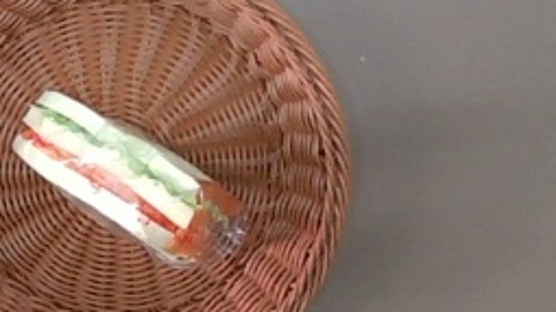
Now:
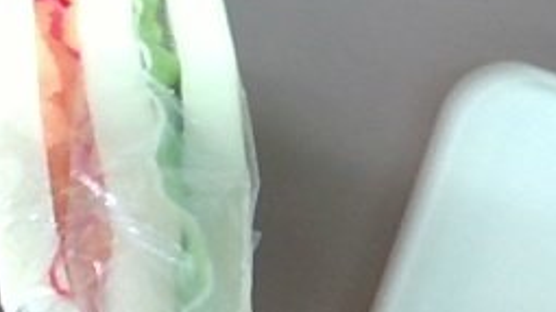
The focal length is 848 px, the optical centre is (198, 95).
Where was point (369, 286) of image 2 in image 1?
out of view
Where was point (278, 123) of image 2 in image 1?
[505, 39]
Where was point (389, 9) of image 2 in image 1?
out of view
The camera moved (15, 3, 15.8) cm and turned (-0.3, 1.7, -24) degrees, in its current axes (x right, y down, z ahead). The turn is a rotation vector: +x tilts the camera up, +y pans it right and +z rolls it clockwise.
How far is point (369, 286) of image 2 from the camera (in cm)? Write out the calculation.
Match in image 1: out of view, so can't triangulate
Depth ≈ 42.6 cm
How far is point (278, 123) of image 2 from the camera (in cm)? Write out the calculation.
Match in image 1: (505, 39)
Lens distortion: small
Corrected for the turn = (505, 39) rotated by (0.3, -1.7, 24) degrees = (475, 159)
Shift in x = 475 - 278 = 197 px
Pixels from centre = 475 - 198 = 277 px
Depth = (focal length · move right - pixels from centre · move ahead) / shift = (848 · 15 - 277 · 15.8) / 197 = (12720 - 4376.6) / 197 = 8343.4 / 197 = 42.4 cm
